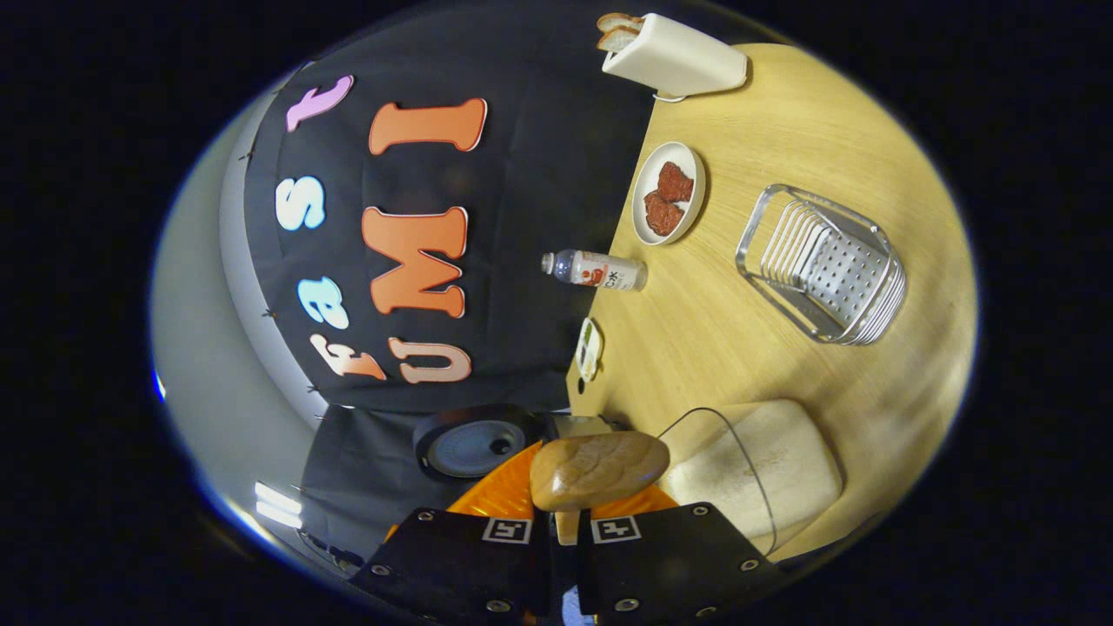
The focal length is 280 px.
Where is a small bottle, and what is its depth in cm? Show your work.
Location: (581, 268)
Edges: (542, 262), (646, 276)
Size in the image = √((646 − 542)² + (276 − 262)²) = 105 px
Physical size ≈ 19.0 cm
Depth = focal length × physical size / size in the image = 280 × 19.0 / 105 = 50.7 cm
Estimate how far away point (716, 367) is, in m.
0.30
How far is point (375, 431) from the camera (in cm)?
104.6
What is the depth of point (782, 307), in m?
0.21
